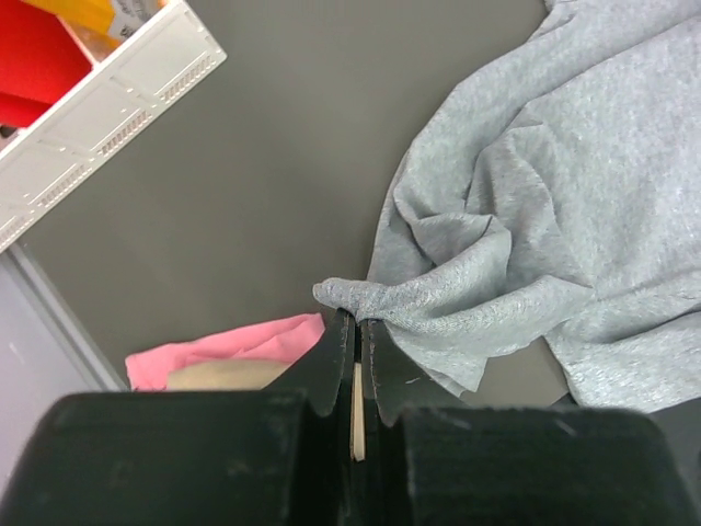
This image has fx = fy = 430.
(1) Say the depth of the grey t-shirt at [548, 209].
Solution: 34.0 cm.
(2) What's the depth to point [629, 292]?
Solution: 36.3 cm.
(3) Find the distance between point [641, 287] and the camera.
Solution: 36.2 cm.
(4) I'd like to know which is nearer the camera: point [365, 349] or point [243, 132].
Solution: Point [365, 349].
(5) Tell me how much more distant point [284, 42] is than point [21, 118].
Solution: 7.5 cm.
